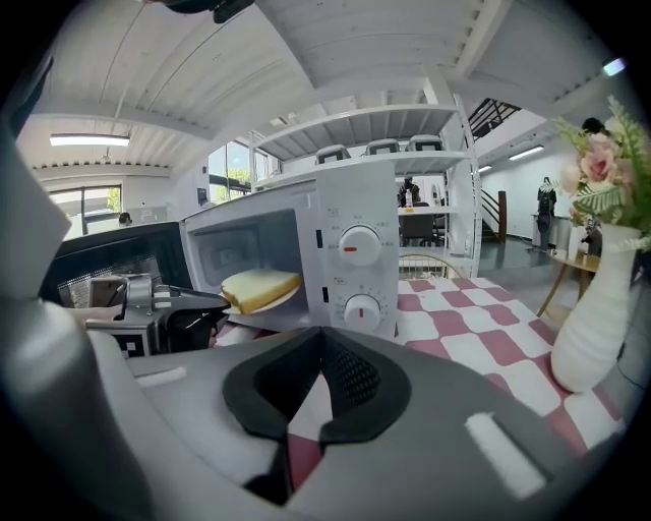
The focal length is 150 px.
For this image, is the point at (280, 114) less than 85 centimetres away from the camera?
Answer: No
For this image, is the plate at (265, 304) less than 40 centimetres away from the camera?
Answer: Yes
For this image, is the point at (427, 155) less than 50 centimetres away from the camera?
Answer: No
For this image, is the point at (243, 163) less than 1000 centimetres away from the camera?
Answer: Yes
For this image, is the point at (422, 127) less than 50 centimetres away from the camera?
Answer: No
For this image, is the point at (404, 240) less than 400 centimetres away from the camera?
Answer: Yes
